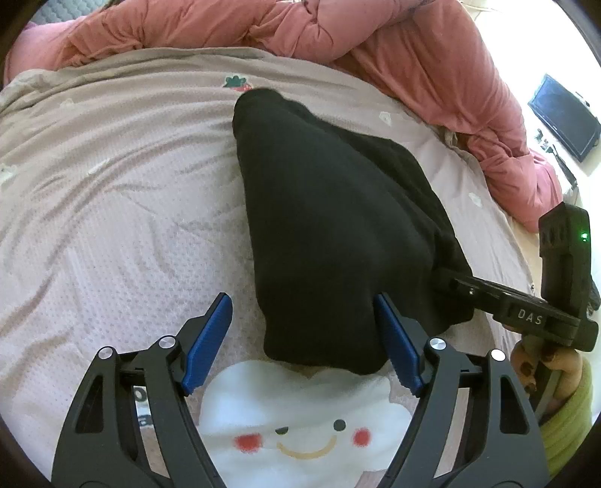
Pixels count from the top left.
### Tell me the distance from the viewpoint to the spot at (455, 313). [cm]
15.1 cm

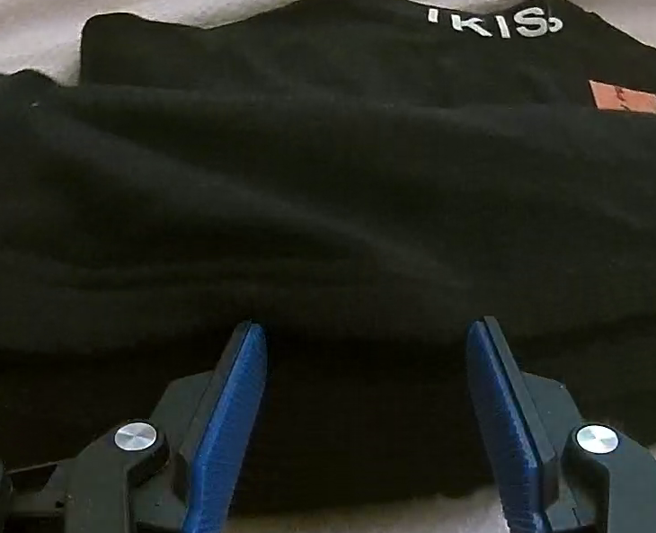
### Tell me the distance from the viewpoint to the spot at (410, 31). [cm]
25.8 cm

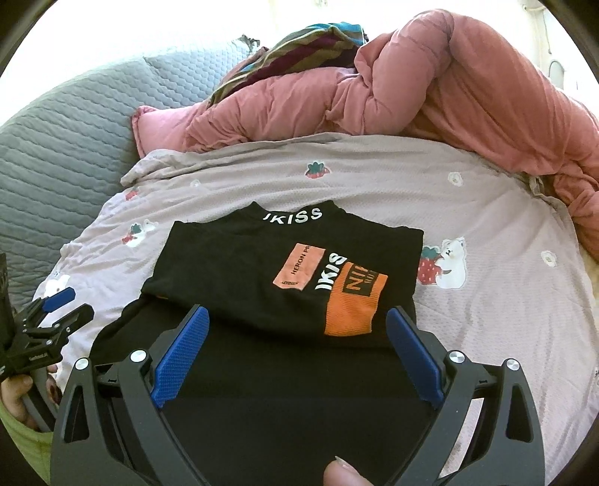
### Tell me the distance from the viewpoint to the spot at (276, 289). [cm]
25.2 cm

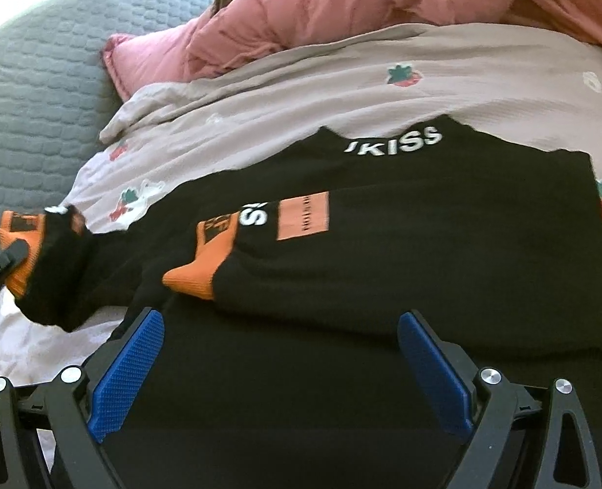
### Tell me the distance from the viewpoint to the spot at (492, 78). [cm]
27.1 cm

